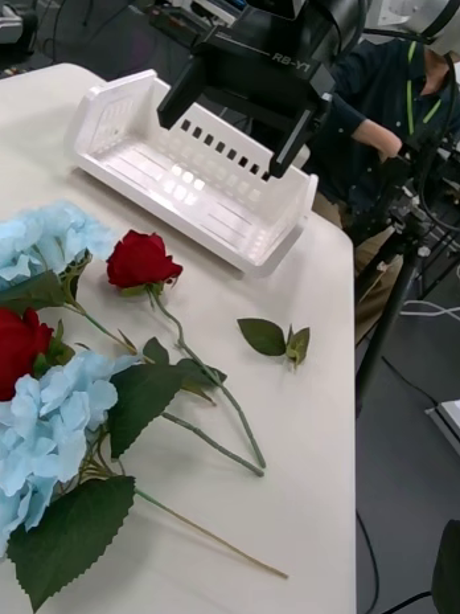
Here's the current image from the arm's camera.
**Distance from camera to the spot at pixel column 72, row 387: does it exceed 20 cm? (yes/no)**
Yes

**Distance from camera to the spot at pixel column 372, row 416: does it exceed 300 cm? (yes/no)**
No

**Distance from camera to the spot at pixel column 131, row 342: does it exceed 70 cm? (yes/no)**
No

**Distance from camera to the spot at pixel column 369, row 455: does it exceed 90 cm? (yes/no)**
Yes

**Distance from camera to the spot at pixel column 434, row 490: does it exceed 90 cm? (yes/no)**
Yes

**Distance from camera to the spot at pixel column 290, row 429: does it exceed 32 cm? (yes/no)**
Yes

